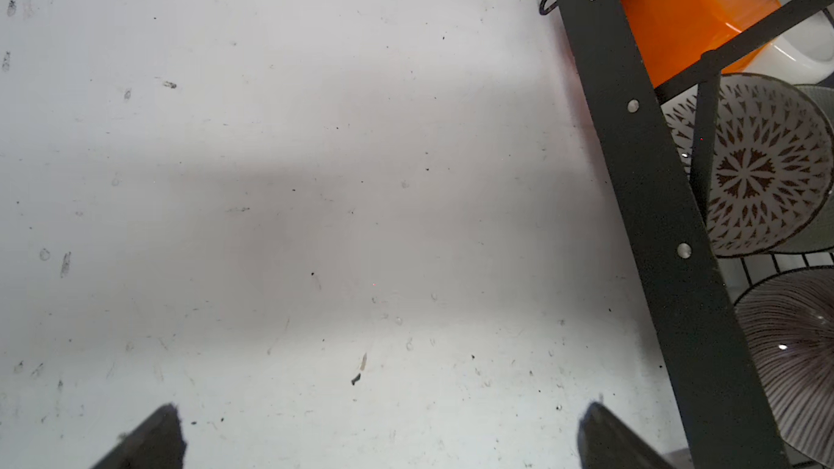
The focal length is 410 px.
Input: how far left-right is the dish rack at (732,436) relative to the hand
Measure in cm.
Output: 18.9 cm right
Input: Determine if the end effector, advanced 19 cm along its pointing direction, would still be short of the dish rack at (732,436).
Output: no
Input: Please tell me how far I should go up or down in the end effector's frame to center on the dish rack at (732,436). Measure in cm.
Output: 12.0 cm down
